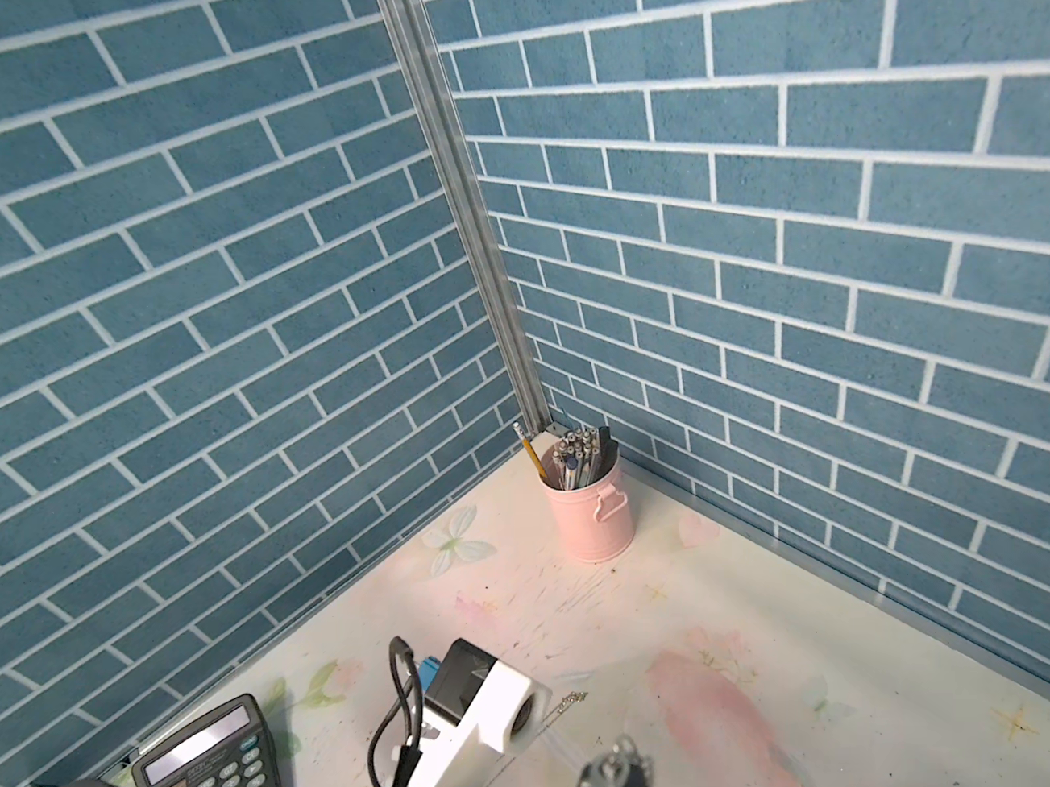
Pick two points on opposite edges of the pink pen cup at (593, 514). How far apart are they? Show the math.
Actual size ≈ 8.5 cm
Edges: (558, 526), (628, 503)
Size in pixels = √((628 - 558)² + (526 - 503)²) = 74 px
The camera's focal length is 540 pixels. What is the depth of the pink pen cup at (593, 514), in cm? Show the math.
Depth = focal length × actual size / size in pixels = 540 × 8.5 / 74 = 62.0 cm
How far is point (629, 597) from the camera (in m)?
0.618
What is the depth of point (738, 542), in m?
0.641
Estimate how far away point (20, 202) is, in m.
0.443
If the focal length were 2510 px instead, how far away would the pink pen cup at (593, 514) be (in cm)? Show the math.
Depth = focal length × actual size / size in pixels = 2510 × 8.5 / 74 = 288.3 cm
